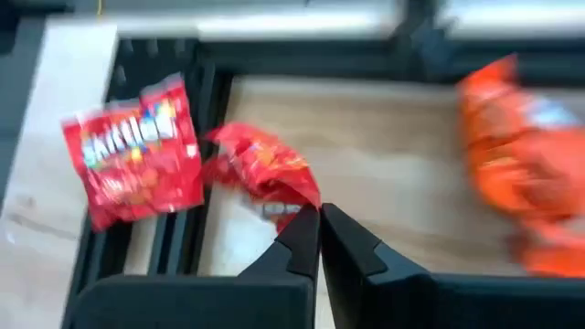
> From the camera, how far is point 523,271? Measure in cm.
12.9 cm
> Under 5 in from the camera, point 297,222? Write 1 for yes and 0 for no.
1
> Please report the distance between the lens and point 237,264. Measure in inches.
6.7 in
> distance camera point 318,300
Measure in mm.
154 mm
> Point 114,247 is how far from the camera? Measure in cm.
18.2 cm
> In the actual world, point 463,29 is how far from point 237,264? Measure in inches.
6.8 in
